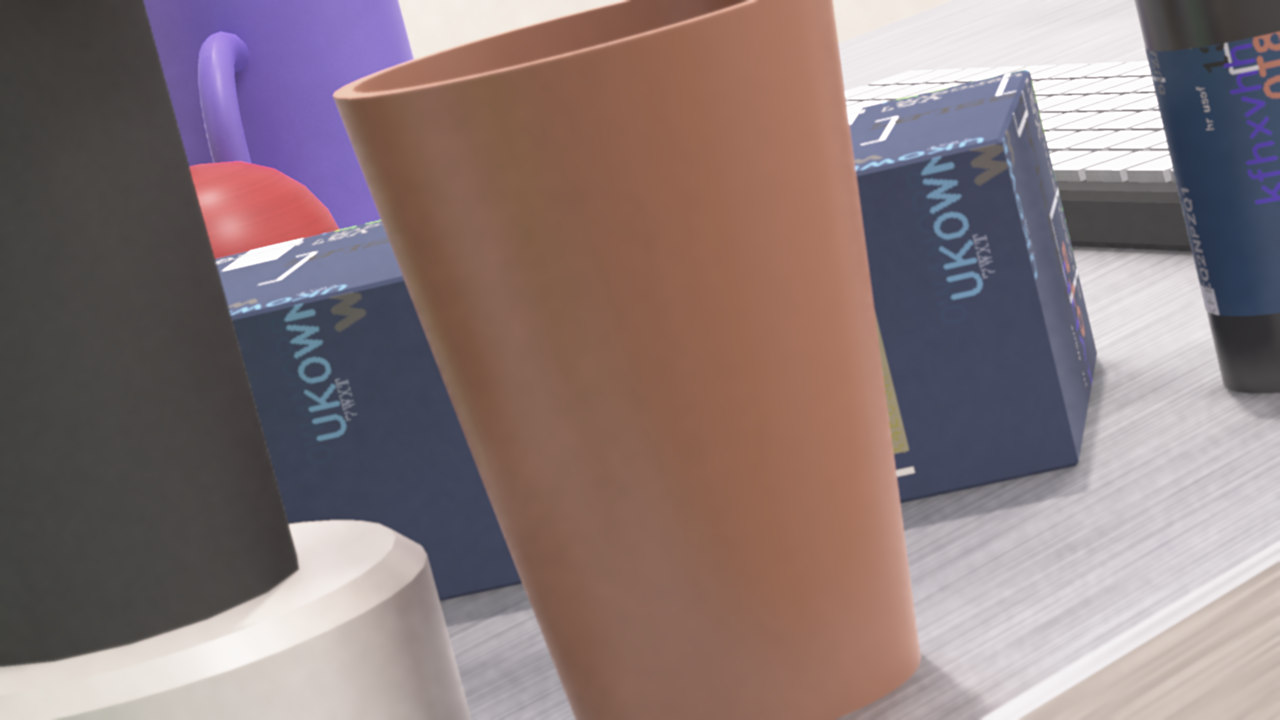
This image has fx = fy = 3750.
[request] Is pixel [409, 224] less than 20 cm away from where the picture was taken?
[reply] No
[request] 120 cm: is pixel [833, 310] farther than that from the camera?
[reply] No
[request] please estimate depth for pixel [837, 504]
[reply] Approximately 54.7 cm
